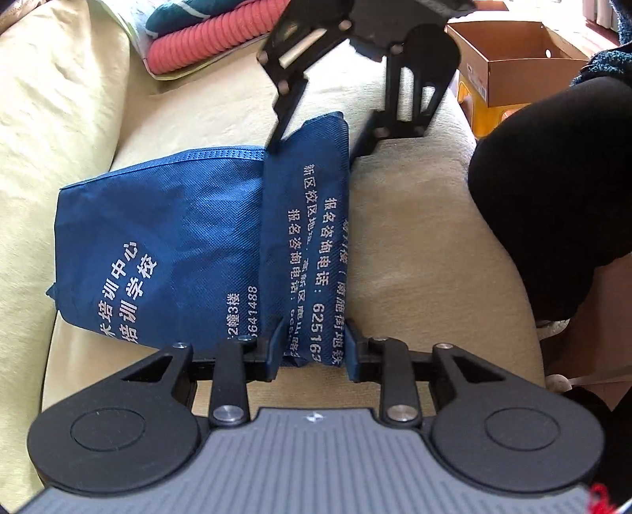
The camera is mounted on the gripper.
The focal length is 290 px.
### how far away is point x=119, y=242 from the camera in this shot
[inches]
7.5 in

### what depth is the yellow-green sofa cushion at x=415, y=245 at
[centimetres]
19.2 cm

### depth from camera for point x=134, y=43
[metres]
0.436 m

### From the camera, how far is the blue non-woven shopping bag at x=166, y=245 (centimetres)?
18.9 cm

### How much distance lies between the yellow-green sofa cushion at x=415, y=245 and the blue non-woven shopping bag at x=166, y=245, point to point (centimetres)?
17.4 cm

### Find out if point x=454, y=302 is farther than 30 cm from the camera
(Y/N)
N

